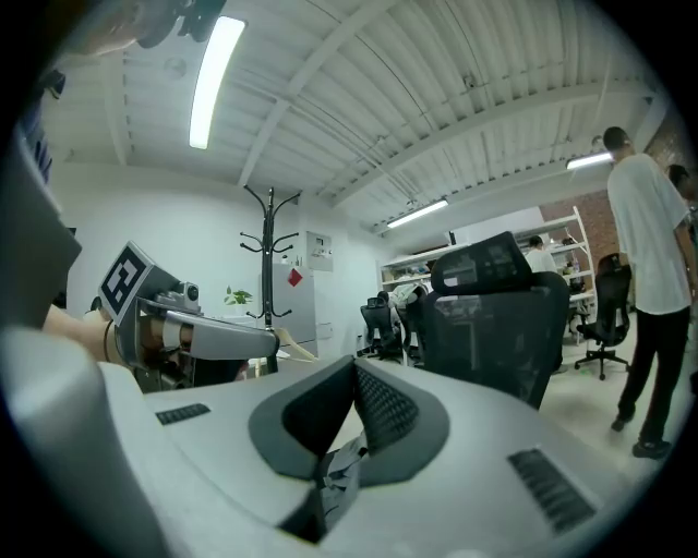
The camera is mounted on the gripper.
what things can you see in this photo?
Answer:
there's a coat rack, some office chairs, a leafy plant, shelves, ceiling lights, a few people and gripper parts.
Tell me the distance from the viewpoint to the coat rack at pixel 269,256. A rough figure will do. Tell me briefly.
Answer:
About 0.8 m.
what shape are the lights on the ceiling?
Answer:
long and narrow rectangles
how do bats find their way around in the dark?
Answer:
most bats make high-pitched sounds and listen for the echoes.
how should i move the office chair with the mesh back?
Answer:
hold the backrest and roll it gently
